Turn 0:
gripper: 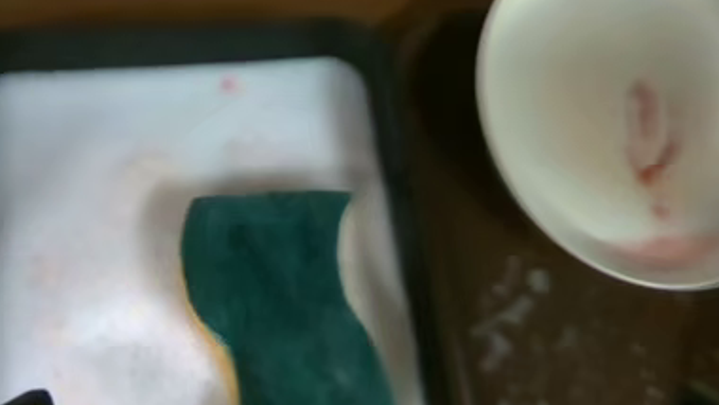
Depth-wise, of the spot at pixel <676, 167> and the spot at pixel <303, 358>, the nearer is the spot at pixel <303, 358>.
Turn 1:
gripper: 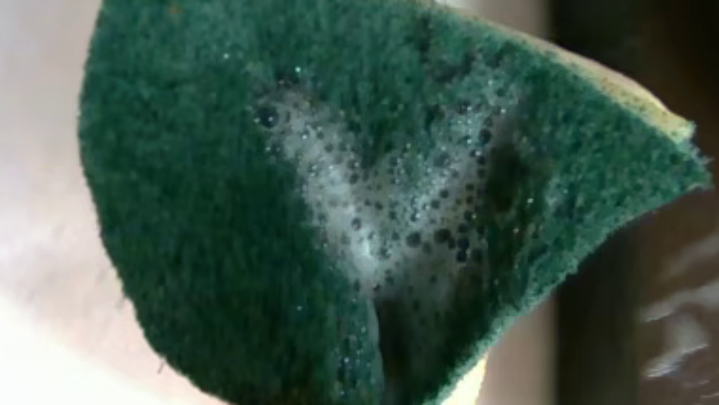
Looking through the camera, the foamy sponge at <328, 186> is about 8.2 centimetres away.
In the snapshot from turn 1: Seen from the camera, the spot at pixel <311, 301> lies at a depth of 8.0 centimetres.
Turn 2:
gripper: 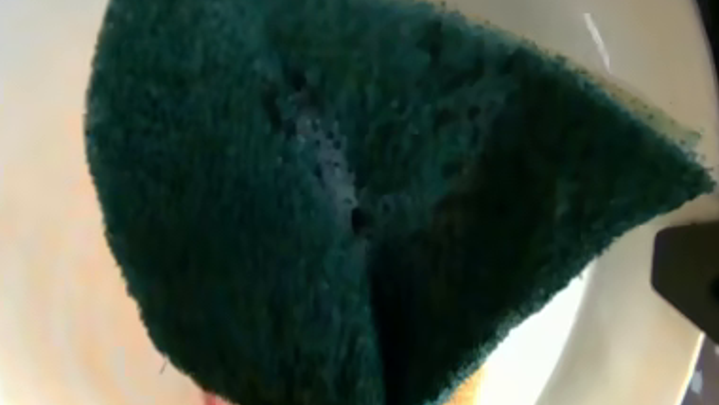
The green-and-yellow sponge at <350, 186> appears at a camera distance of 8.3 centimetres.
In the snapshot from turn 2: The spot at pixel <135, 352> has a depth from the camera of 11.3 centimetres.
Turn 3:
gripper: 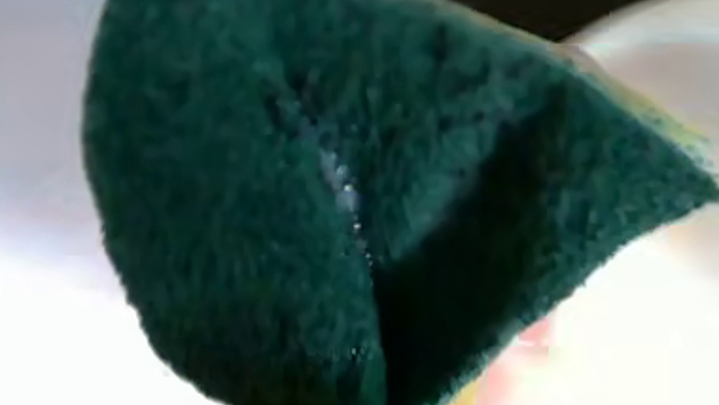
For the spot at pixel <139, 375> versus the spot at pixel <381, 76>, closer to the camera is the spot at pixel <381, 76>.
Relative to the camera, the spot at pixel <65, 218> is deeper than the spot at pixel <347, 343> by 7.9 centimetres.
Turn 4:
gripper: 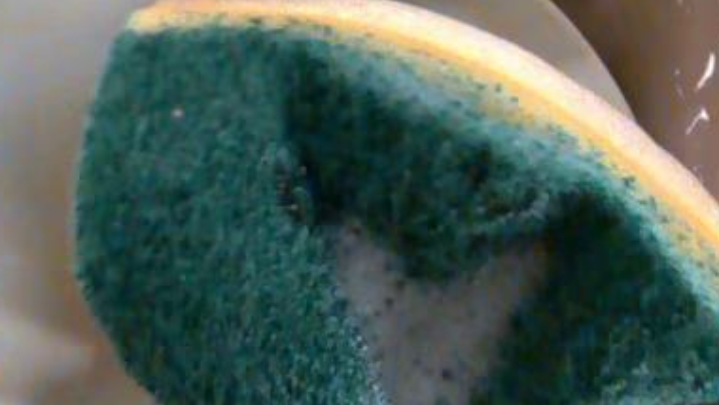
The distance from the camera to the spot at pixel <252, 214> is 8.3 centimetres.
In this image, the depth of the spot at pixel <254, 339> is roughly 8.2 centimetres.
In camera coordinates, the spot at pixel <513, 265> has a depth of 8.3 centimetres.
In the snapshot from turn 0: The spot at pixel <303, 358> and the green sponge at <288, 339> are 0.9 centimetres apart.
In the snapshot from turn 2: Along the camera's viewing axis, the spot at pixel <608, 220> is 7.9 centimetres out.
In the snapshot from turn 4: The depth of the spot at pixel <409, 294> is 8.3 centimetres.
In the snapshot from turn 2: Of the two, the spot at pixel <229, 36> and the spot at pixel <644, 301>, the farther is the spot at pixel <644, 301>.
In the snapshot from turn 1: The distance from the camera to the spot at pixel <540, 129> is 8.0 centimetres.
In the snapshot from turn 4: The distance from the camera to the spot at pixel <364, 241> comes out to 8.6 centimetres.
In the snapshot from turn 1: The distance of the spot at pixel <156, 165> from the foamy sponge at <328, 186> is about 2.4 centimetres.
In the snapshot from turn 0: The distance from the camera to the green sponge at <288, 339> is 23.5 centimetres.
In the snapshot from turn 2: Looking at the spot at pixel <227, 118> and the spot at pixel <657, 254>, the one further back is the spot at pixel <657, 254>.
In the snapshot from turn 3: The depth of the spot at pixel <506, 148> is 8.5 centimetres.
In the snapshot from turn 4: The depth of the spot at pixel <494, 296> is 8.3 centimetres.
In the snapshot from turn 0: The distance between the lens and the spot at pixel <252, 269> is 24.2 centimetres.
